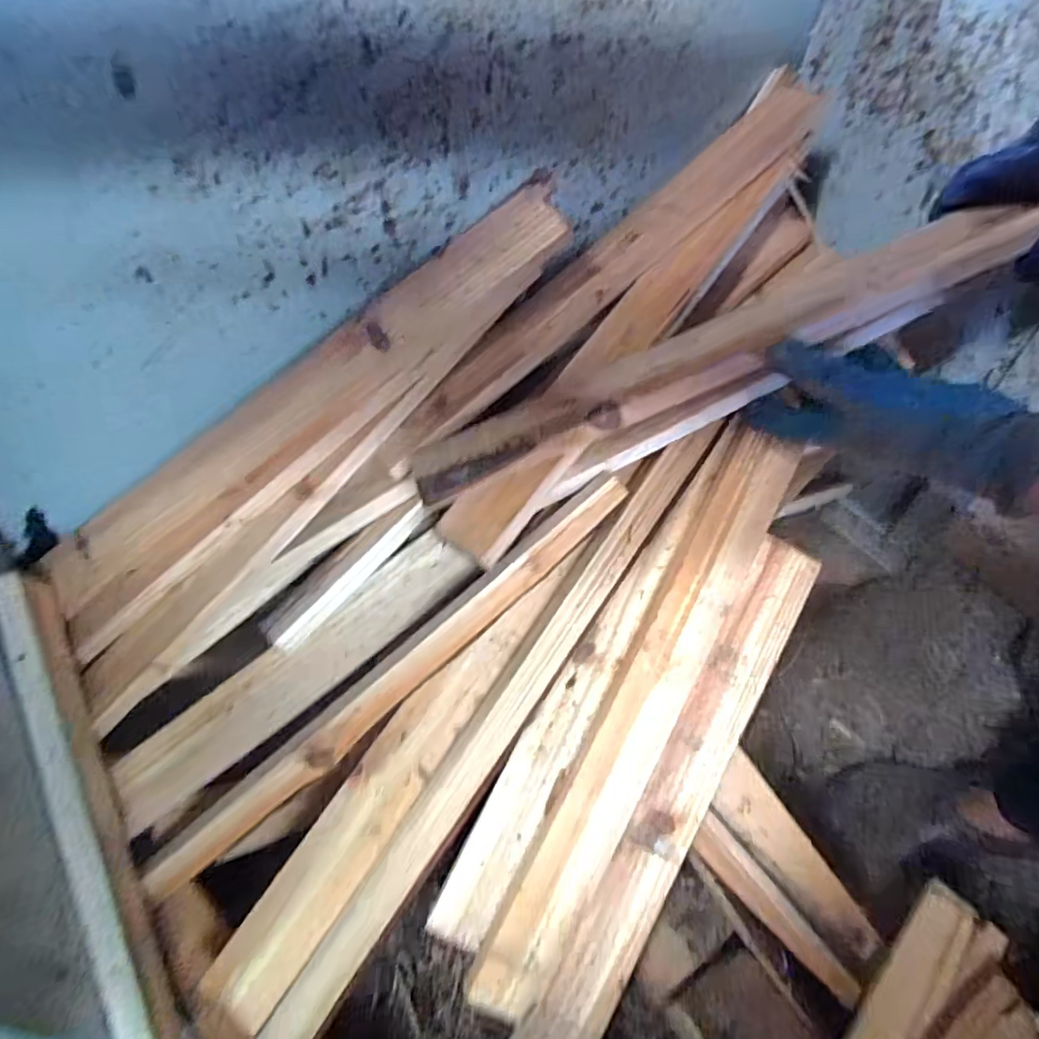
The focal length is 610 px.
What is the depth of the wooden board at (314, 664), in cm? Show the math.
Edge pixels: (122, 805), (458, 551)
Real size: about 32.5 cm
Apparent size = sqrt((458 - 122)^2 + (805 - 551)^2) = 421 px
Depth = focal length * real size / apparent size = 610 * 32.5 / 421 = 47.1 cm
